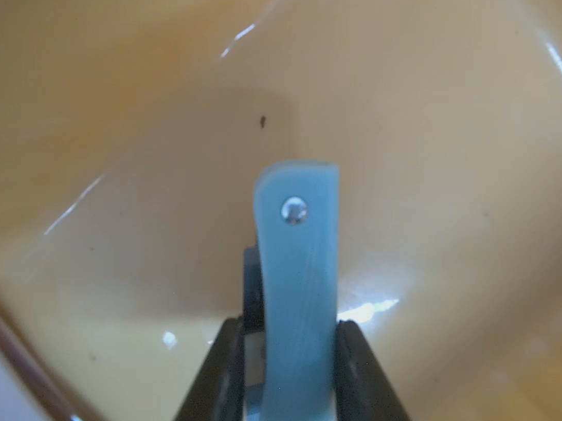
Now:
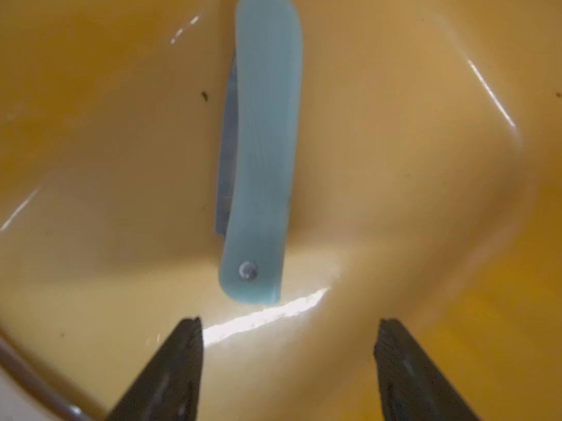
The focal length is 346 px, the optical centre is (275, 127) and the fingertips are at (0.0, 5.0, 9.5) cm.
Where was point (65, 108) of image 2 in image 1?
[110, 121]
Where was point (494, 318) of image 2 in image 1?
out of view
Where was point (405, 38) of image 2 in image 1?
[495, 53]
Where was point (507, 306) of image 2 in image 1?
out of view
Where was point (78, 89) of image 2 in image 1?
[125, 102]
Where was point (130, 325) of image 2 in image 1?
[163, 357]
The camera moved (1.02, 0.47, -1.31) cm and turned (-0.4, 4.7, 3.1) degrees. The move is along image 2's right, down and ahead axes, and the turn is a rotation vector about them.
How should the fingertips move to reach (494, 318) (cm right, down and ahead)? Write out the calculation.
In image 1: out of view, so can't triangulate
Depth ≈ 12.1 cm
Right of the camera ≈ 7.7 cm
Down from the camera ≈ 6.3 cm
Offset = (right, down, depth) − fingertips = (7.7, 6.3, 12.1) − (0.0, 5.0, 9.5) = (7.7, 1.3, 2.6) cm
Between the fingers? no
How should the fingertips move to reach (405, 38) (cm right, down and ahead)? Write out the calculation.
In image 1: (495, 53)
Lens distortion: small
Corrected for the turn = (495, 53) rotated by (0.4, -4.7, -3.1) degrees = (453, 43)
Shift in x = 453 − 405 = 48 px
Pixels from centre = 453 − 275 = 178 px
Depth = (focal length × move right − pixels from centre × move ahead) ÷ shift = (346 × 1.02 − 178 × (-1.31)) ÷ 48 = (352.92 − (-233.18)) ÷ 48 = 586.1 ÷ 48 = 12.2 cm
Right of the camera = (x − centre x) × depth ÷ focal length = (405 − 275) × 12.2 ÷ 346 = 4.6 cm
Down from the camera = (y − centre y) × depth ÷ focal length = (38 − 127) × 12.2 ÷ 346 = -3.1 cm
Offset = (right, down, depth) − fingertips = (4.6, -3.1, 12.2) − (0.0, 5.0, 9.5) = (4.6, -8.1, 2.7) cm
Between the fingers? no
